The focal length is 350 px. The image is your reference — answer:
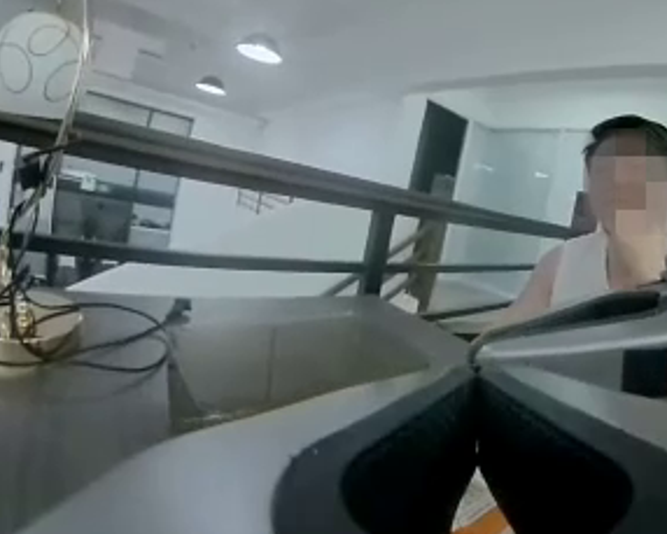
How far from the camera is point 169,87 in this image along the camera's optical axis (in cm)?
602.2

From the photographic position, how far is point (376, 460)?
0.074 m

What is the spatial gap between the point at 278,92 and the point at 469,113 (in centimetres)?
319.1

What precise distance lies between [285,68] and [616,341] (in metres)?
6.006

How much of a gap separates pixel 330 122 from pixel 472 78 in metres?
2.958

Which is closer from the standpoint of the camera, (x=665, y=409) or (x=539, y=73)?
(x=665, y=409)

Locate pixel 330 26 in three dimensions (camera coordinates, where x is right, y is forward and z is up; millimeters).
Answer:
(-255, 4123, 3096)

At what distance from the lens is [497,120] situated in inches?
160.43

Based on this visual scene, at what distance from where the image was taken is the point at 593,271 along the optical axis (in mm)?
589

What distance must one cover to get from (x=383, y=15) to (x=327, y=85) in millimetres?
1204

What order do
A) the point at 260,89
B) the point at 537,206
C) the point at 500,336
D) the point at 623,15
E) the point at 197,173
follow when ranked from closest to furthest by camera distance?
the point at 500,336 → the point at 197,173 → the point at 623,15 → the point at 537,206 → the point at 260,89

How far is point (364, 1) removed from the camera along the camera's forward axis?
11.436 ft

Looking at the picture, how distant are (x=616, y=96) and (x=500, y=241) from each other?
7.185 ft

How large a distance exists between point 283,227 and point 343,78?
254.1 cm

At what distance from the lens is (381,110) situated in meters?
4.179

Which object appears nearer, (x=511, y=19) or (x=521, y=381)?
(x=521, y=381)

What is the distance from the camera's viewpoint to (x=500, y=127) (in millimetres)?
4114

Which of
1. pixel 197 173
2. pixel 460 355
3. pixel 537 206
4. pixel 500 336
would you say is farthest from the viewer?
pixel 537 206

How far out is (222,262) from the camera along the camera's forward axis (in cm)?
82.3

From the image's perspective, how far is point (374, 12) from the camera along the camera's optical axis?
3.535 metres

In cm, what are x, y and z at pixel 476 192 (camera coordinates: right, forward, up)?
(192.9, 449.8, 101.2)

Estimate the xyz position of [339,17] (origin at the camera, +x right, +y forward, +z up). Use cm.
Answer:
(-14.4, 393.5, 312.3)
